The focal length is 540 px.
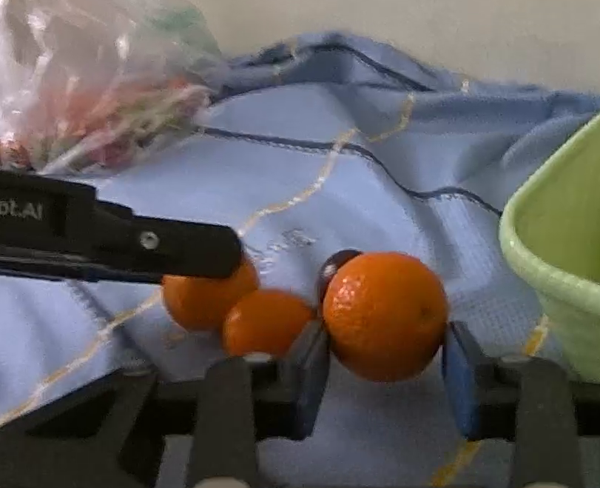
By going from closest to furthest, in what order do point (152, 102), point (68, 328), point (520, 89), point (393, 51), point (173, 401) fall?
point (173, 401), point (68, 328), point (520, 89), point (393, 51), point (152, 102)

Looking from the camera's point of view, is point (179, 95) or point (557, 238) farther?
point (179, 95)

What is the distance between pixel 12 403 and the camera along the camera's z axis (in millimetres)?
213

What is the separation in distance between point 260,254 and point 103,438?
0.629 feet

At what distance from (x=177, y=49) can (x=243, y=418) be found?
393mm

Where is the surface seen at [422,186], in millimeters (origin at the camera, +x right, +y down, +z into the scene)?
(61, -29, 274)

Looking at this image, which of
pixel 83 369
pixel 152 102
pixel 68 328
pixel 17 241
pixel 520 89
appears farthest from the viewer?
pixel 152 102

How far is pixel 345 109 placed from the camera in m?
0.357

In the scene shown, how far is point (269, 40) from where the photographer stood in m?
0.440

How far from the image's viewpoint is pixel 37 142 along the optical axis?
42.2cm

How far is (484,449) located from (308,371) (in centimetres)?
7.2

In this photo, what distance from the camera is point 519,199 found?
0.500 ft

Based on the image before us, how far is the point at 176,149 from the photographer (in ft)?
1.309

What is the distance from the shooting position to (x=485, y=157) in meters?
0.282

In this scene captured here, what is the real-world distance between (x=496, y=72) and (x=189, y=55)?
238 millimetres

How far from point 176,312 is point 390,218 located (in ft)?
0.360

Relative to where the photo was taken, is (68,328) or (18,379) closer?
(18,379)

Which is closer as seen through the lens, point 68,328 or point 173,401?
point 173,401

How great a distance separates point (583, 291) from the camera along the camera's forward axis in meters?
0.117

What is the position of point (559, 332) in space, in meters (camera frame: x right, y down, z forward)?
(0.074, 0.027, 0.145)

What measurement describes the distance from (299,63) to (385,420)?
0.314 meters

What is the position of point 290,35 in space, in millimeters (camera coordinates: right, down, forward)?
(-11, -167, 425)

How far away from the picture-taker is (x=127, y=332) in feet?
0.768
